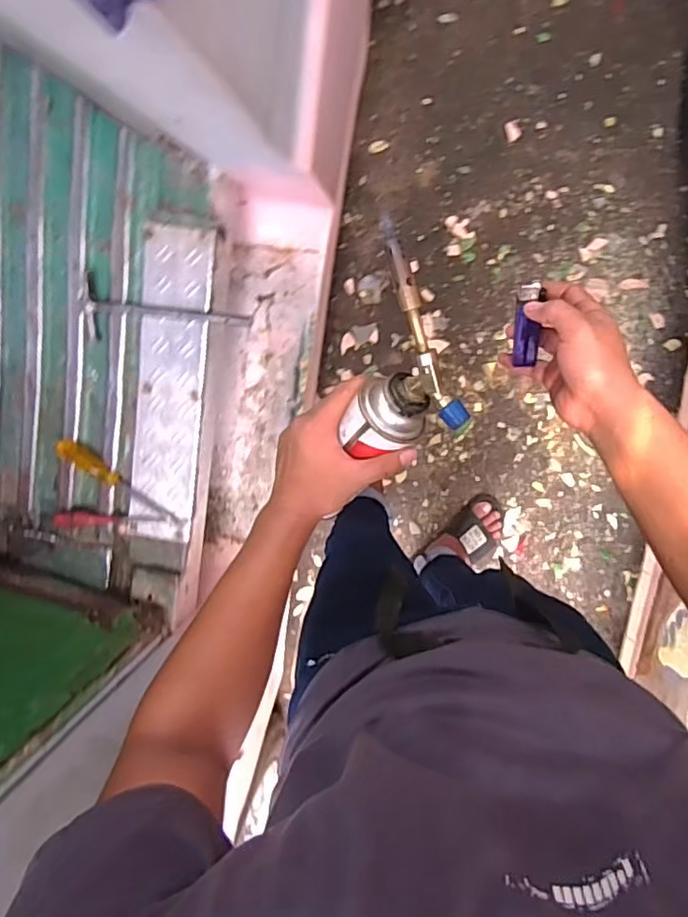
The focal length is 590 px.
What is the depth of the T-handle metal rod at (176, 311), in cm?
85.8
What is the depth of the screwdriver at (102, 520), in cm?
93.1
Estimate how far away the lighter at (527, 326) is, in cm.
50.5
